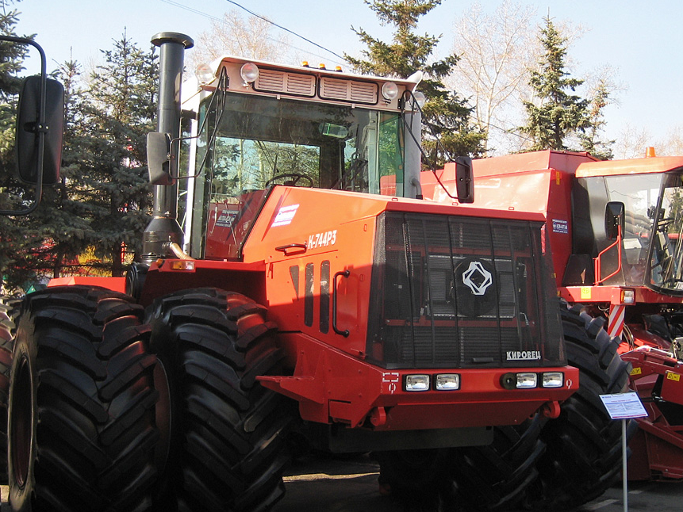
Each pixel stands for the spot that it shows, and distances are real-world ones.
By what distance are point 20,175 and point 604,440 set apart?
438cm

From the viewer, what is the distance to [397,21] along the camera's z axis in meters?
24.0

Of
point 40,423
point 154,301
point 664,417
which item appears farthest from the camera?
point 664,417

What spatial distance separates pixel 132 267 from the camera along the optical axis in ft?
21.7

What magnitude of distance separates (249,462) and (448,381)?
1290 mm

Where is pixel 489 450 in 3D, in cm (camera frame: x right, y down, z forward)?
(102, 134, 557)

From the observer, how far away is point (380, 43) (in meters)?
22.7

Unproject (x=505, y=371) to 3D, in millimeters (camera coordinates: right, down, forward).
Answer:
(944, 663, 4646)

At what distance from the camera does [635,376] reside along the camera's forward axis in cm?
731

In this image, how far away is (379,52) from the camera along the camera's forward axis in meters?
22.6

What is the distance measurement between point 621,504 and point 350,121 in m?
3.83

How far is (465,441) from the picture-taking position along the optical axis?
5.10 m

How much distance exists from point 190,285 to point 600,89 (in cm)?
2891

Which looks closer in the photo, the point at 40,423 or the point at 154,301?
the point at 40,423

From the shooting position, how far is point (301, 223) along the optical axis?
18.3 ft

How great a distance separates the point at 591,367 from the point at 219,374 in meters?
2.79

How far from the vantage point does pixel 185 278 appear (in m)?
6.17

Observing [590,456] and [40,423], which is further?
[590,456]

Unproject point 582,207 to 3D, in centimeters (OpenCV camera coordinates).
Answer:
(349, -71, 1172)

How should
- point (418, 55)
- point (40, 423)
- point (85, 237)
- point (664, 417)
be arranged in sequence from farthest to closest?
point (418, 55) > point (85, 237) > point (664, 417) > point (40, 423)

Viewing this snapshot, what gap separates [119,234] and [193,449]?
38.3ft

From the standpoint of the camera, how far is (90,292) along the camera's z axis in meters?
5.12

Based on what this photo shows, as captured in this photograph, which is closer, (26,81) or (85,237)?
(26,81)
